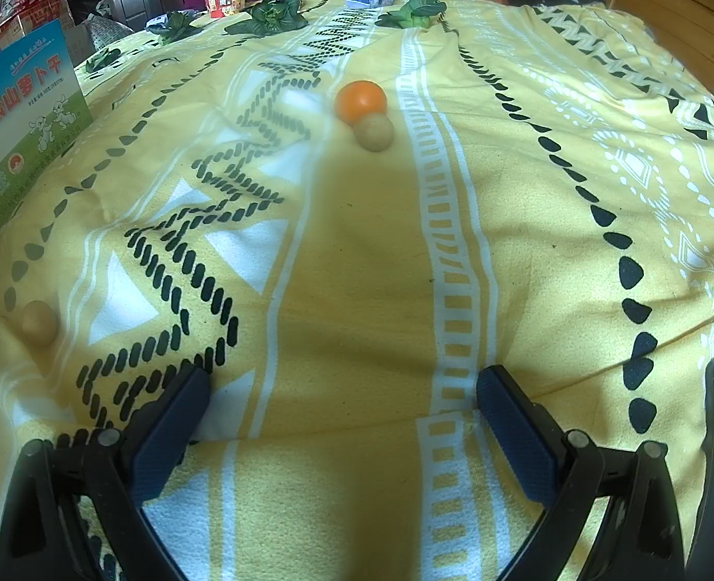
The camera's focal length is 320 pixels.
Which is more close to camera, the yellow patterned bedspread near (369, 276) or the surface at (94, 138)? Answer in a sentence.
Between the yellow patterned bedspread near (369, 276) and the surface at (94, 138), the lens is nearest to the yellow patterned bedspread near (369, 276).
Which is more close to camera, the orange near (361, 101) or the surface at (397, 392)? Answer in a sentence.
Between the orange near (361, 101) and the surface at (397, 392), the lens is nearest to the surface at (397, 392).
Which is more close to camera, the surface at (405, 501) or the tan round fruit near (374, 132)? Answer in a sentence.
Between the surface at (405, 501) and the tan round fruit near (374, 132), the lens is nearest to the surface at (405, 501).
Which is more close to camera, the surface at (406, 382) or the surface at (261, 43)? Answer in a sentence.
Between the surface at (406, 382) and the surface at (261, 43), the lens is nearest to the surface at (406, 382).
